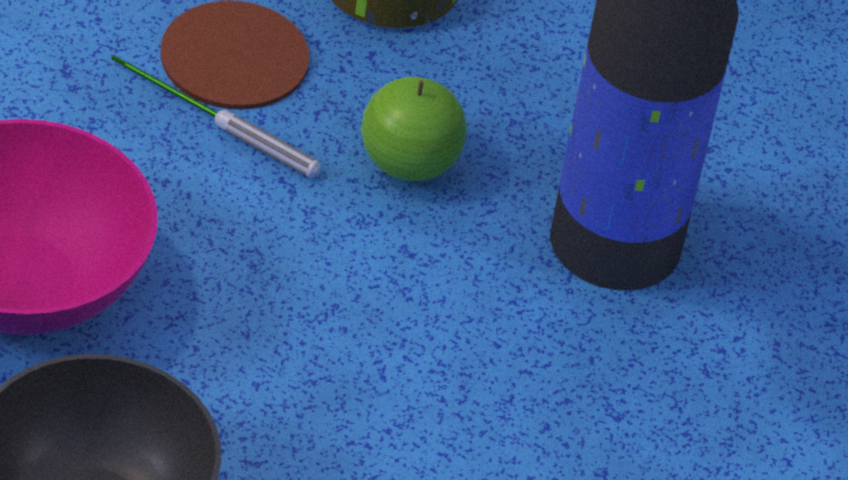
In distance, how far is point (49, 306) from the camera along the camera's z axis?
192.1 centimetres

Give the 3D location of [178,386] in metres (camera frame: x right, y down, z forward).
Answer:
(-0.128, 0.076, 1.832)

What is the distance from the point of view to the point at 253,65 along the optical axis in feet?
6.775

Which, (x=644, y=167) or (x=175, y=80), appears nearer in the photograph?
(x=644, y=167)

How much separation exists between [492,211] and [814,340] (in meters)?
0.198

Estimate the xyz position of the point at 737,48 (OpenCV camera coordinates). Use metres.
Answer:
(0.189, -0.116, 2.127)

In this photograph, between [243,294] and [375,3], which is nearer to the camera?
[243,294]

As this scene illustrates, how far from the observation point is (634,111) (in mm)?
1879

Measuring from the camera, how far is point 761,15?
2.149 m

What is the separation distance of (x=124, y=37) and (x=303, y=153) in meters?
0.144

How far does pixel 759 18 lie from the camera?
7.044ft

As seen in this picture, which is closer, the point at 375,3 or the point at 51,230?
the point at 51,230

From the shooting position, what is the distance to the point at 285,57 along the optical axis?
207.3 centimetres

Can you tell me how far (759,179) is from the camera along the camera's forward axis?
205.3cm

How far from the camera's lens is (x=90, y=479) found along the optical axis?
1.842 meters

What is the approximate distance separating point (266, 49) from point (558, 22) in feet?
0.597

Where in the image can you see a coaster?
(234,55)

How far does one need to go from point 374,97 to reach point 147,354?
209mm
